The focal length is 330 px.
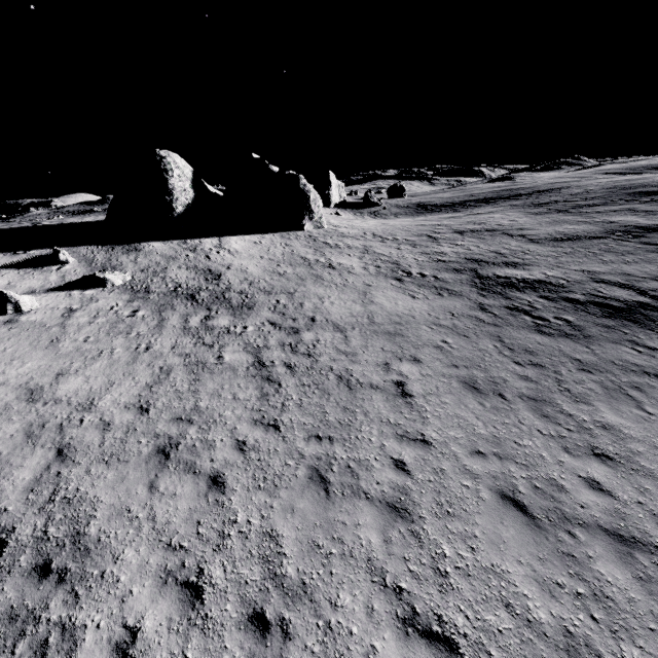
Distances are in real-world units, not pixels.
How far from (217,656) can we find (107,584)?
94.9 inches

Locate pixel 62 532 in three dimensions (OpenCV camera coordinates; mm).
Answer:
(-5344, 4067, 6590)

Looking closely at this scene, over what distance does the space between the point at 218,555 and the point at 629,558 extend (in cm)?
738

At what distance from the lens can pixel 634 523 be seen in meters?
6.33

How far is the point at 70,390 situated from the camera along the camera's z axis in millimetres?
10773

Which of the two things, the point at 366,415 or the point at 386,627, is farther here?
the point at 366,415

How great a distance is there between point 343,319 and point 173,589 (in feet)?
39.1

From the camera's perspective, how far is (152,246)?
25906 millimetres

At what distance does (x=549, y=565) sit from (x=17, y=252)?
31266mm

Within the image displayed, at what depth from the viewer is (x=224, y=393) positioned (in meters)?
10.8

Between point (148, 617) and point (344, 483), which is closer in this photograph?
point (148, 617)

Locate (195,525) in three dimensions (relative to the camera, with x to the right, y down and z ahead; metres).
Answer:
(-2.72, 4.02, 6.71)

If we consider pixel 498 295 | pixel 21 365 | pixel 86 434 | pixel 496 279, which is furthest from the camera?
pixel 496 279

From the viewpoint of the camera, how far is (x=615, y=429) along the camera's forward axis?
8.54m

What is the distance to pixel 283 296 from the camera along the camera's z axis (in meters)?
18.7

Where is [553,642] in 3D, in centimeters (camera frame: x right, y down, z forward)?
(331, 462, 485)

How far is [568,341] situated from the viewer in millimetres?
12695

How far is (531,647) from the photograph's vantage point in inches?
190

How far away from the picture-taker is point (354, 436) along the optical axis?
8.88 metres

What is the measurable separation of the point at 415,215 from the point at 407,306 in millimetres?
54751

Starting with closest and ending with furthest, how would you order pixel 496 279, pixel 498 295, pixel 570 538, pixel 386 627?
pixel 386 627 < pixel 570 538 < pixel 498 295 < pixel 496 279

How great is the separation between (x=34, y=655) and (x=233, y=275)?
1914 cm

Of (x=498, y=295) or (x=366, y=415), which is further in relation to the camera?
(x=498, y=295)
